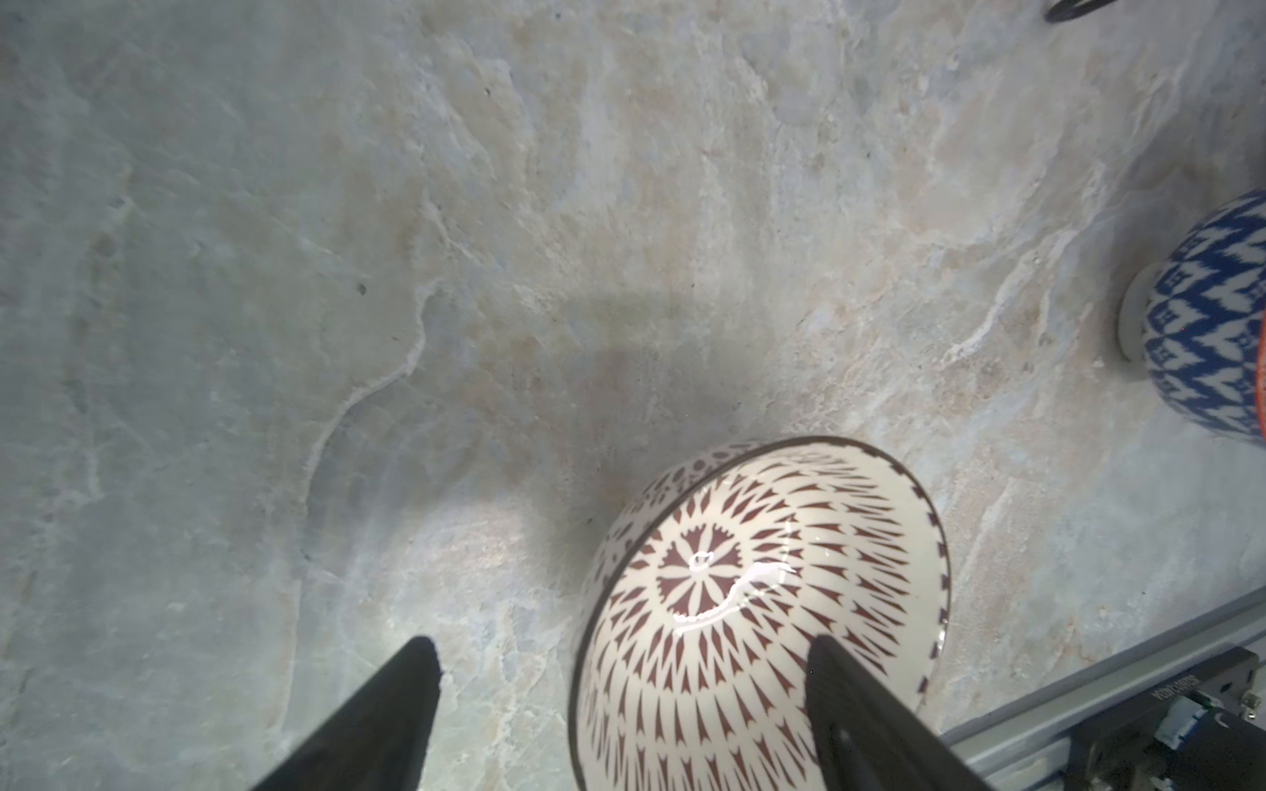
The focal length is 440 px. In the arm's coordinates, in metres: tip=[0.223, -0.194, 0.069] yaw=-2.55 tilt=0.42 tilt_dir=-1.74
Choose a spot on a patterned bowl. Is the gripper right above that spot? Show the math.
Patterned bowl: at (780, 542)
Going straight down, the gripper lands at: (565, 536)
Offset right in the picture ≈ 0.075 m
Offset up in the picture ≈ -0.006 m
Picture right, in the arm's axes = (cos(yaw), sin(yaw)) = (cos(-2.55), sin(-2.55)) = (-0.830, -0.558)
Picture up, in the arm's axes = (-sin(yaw), cos(yaw)) = (0.558, -0.830)
Move = offset right × picture right + offset up × picture up = 0.075 × (-0.830, -0.558) + (-0.006) × (0.558, -0.830) = (-0.066, -0.037) m
Target = tip + move = (0.223, -0.194) + (-0.066, -0.037) = (0.157, -0.231) m
Distance to move = √((-0.066)² + (-0.037)²) = 0.076 m
Lined up (within 0.02 m)? 0.076 ≥ 0.02, so no
